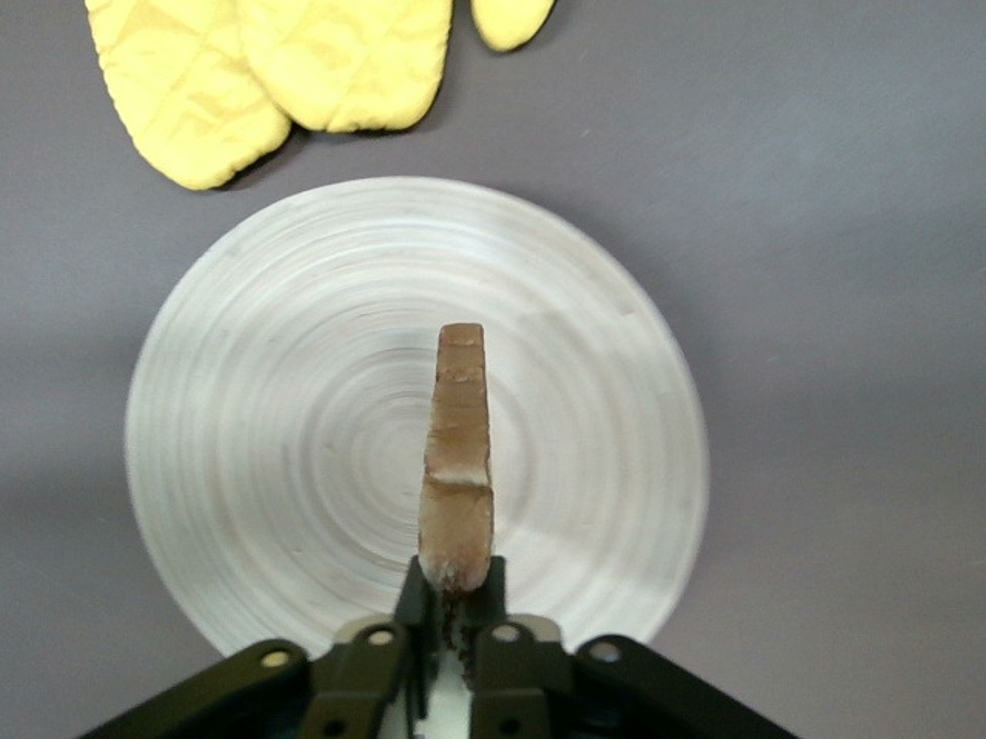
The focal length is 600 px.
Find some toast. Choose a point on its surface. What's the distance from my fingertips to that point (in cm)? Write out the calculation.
Where the fingertips would meet: pixel (457, 588), depth ≈ 16.4 cm
Toast: pixel (459, 464), depth ≈ 13.5 cm
Ahead = object depth - fingertip depth = 13.5 - 16.4 = -2.9 cm
Right of the fingertips ≈ 0.2 cm
Down from the fingertips ≈ -3.9 cm
Total distance = √(ahead² + right² + down²) = √((-2.9)² + 0.2² + (-3.9)²) = 4.9 cm
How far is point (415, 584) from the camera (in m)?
0.142
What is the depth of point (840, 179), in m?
0.300
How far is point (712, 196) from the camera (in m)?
0.307
